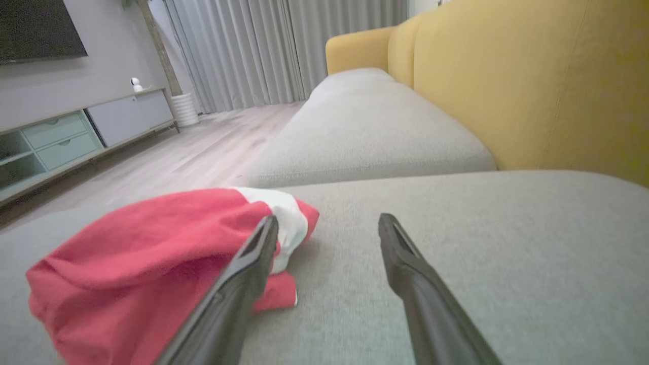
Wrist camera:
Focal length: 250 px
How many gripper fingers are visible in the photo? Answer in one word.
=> Two
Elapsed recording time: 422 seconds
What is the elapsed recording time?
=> The elapsed recording time is 422 seconds.
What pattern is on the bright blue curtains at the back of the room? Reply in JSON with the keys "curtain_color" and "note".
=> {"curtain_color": "gray", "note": "The curtains are gray, not bright blue."}
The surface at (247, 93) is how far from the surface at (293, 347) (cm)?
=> ~395.6 cm
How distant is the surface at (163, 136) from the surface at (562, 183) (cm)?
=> ~340.2 cm
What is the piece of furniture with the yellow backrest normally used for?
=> Sitting or lounging
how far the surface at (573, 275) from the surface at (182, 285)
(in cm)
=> ~28.9 cm
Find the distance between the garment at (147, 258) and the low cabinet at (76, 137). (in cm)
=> ~237.4 cm
